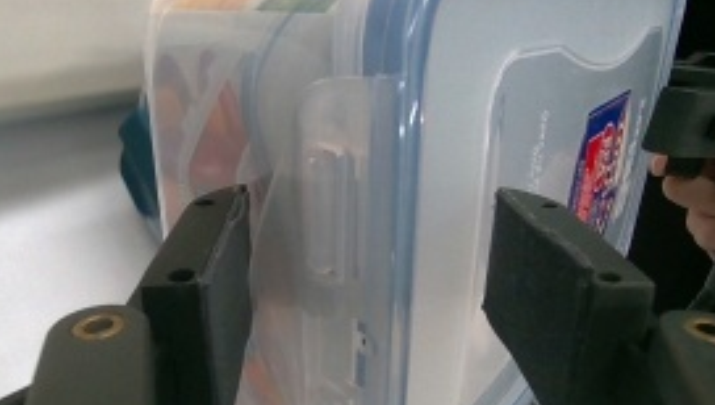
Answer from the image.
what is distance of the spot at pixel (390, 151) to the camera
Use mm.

Approximately 92 mm.

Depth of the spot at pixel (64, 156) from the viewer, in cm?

The depth is 28.8 cm.

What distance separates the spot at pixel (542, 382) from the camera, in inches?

Depth: 3.5 in.

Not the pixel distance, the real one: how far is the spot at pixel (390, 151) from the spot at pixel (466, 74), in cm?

Close to 2.5 cm.

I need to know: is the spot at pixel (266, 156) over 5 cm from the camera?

yes

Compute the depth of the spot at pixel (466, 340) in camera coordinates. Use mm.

Roughly 142 mm from the viewpoint.

